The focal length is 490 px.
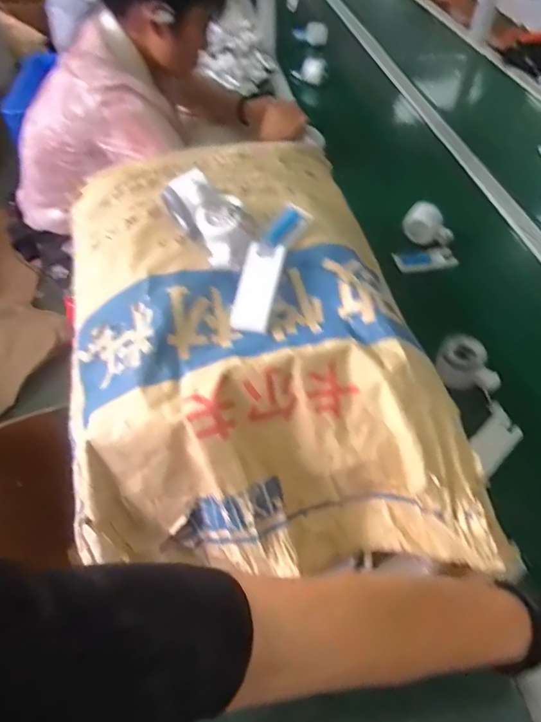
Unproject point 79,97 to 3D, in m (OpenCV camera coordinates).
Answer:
(-0.351, -0.485, 0.909)

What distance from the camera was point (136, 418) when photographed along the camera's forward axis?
45.6 centimetres

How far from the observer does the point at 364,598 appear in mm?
309

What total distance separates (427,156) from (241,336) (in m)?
1.80

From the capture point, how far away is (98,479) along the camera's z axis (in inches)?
18.51

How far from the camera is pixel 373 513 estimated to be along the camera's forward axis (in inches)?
18.81

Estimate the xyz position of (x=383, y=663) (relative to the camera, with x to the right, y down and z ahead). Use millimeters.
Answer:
(70, 189, 307)

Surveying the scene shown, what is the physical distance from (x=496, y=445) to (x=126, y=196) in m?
0.60

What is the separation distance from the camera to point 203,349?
0.51 meters

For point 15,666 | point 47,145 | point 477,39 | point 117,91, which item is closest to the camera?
point 15,666

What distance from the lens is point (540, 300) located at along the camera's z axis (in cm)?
84.6

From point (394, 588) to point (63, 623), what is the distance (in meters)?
0.19

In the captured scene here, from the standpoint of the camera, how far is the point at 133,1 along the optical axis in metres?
0.84

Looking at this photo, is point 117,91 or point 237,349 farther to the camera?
point 117,91

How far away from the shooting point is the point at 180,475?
1.486ft

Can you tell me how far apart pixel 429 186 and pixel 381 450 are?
6.001 ft

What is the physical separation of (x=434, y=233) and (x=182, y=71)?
636 mm

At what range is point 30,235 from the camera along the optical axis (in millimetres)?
1249

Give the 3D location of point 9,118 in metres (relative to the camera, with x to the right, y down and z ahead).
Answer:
(-1.054, -0.979, 1.989)

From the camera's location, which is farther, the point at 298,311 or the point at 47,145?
the point at 47,145

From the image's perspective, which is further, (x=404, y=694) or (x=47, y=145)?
(x=47, y=145)

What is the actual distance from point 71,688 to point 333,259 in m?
0.45

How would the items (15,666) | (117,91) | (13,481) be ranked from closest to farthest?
(15,666) < (117,91) < (13,481)
